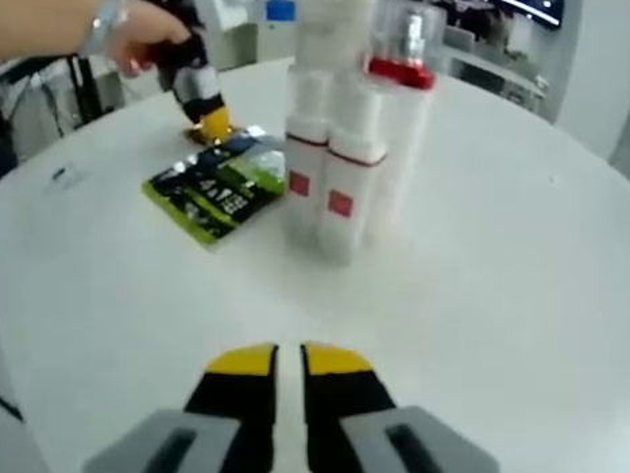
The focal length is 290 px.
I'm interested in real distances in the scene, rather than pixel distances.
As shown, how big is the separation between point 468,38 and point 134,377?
131.70 inches

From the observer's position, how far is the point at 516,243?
235mm

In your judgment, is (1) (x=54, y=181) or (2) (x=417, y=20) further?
(1) (x=54, y=181)

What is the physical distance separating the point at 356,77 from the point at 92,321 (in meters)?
0.222

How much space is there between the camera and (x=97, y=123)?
36.0 centimetres

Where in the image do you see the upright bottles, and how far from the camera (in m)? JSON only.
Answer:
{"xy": [346, 167], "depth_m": 0.144}

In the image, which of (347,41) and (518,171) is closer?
(347,41)

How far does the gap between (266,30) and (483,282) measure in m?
2.923

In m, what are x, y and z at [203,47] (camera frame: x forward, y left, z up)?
(0.212, 0.104, 0.181)

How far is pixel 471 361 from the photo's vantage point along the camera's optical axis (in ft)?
0.498

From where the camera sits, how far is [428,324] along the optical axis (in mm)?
171

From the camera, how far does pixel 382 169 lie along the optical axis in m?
0.162

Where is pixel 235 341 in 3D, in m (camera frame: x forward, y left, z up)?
(0.152, 0.045, -0.062)

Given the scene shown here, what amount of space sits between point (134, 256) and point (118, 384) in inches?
3.97

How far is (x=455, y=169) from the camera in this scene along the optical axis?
1.057 ft

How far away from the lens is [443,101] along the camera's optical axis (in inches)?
21.59

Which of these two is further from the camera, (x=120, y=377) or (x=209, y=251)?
(x=209, y=251)

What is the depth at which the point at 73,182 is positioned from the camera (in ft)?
0.789
